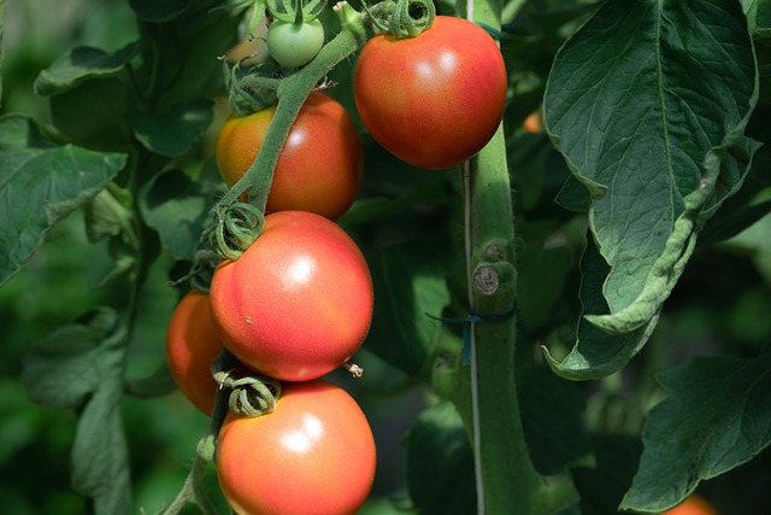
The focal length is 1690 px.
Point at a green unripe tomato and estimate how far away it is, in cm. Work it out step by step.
Position in the image: (294, 41)
Edges: (268, 47), (323, 36)
Apparent size = √((323 - 268)² + (47 - 36)²) = 56 px
Physical size ≈ 2.3 cm
Depth = focal length · physical size / apparent size = 1690 · 2.3 / 56 = 69.4 cm
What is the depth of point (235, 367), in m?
0.691
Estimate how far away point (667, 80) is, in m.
0.674
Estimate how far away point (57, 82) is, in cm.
81.6
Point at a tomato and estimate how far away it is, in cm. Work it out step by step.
Position in the image: (294, 298)
Edges: (254, 369), (335, 224)
Apparent size = √((335 - 254)² + (369 - 224)²) = 166 px
Physical size ≈ 6.5 cm
Depth = focal length · physical size / apparent size = 1690 · 6.5 / 166 = 66.2 cm
